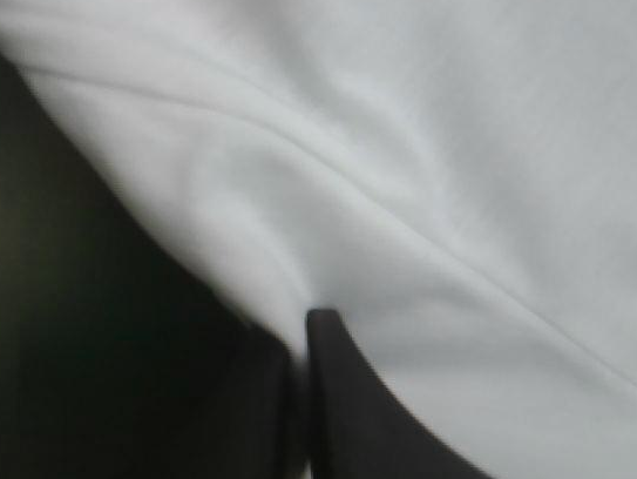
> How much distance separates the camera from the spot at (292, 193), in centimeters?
~11.3 cm
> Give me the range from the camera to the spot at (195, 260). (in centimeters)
~10.9 cm
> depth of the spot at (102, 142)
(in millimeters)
~105 mm
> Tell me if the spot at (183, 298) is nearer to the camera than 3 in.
no
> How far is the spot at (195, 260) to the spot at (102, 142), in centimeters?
~2.8 cm
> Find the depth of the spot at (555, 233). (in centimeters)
~13.1 cm
